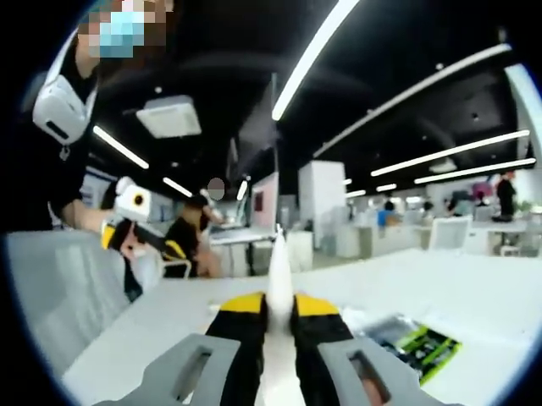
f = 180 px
Operator: Would the spot at [177, 123] be farther from the viewpoint than the spot at [390, 310]? Yes or no?
Robot: yes
Operator: Find the depth of the spot at [261, 76]. Answer in m. Number only.
Robot: 1.9
Operator: Distance from camera to the spot at [163, 117]: does it exceed 1 meter? Yes or no?
Robot: yes
Operator: please estimate depth for the spot at [148, 125]
Answer in m. Number only.
Robot: 2.1
Operator: How far into the scene is the spot at [311, 108], counting from the camera? Answer in m. Number only.
Robot: 2.8
Operator: Work out how far the spot at [163, 117] is from the spot at [177, 123]. Answer in m. Number only.
Robot: 0.3
Operator: Please verify whether the lens is less than 3 meters from the spot at [336, 227]. Yes or no?
Robot: no
